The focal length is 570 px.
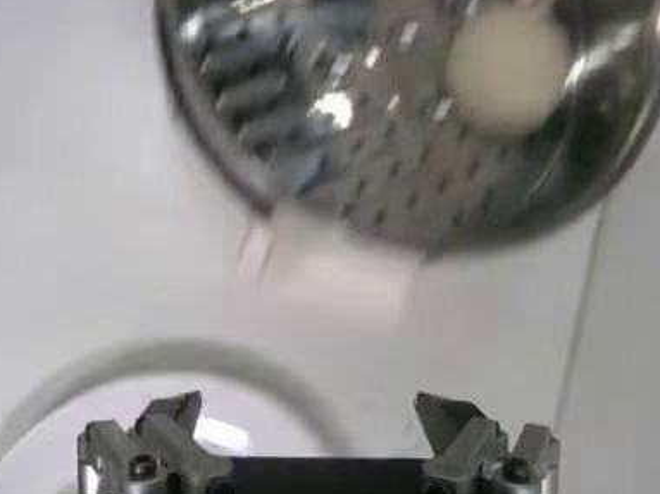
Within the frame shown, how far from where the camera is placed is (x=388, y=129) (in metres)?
0.369

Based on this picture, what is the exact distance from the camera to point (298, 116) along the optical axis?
35.2 centimetres

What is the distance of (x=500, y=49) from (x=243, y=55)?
0.508 ft

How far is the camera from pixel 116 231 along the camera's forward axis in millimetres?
457

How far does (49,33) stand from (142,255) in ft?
0.642

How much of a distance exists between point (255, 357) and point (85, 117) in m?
0.244

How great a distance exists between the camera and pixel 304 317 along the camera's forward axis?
49.8cm

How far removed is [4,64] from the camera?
1.456ft

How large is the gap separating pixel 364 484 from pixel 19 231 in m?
0.388

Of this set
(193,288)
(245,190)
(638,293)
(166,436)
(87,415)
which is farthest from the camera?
(638,293)

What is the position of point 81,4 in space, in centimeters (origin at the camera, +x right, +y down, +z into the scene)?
(-20.5, -20.0, 46.4)

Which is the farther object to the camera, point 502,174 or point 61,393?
point 61,393

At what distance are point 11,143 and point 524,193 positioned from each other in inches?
15.29

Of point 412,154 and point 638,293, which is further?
point 638,293

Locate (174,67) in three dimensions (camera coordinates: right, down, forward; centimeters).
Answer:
(-8.6, -9.8, 31.2)

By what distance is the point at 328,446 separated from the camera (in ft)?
1.623

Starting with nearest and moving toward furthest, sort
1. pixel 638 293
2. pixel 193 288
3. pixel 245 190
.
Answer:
pixel 245 190, pixel 193 288, pixel 638 293

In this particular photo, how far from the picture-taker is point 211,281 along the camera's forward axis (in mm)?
477

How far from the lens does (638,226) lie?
56.3 cm

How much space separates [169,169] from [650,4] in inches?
13.74

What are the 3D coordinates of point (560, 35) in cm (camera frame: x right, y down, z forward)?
(13.9, -12.8, 36.4)

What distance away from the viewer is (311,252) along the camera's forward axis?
504mm

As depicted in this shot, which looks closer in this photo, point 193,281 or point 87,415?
point 87,415
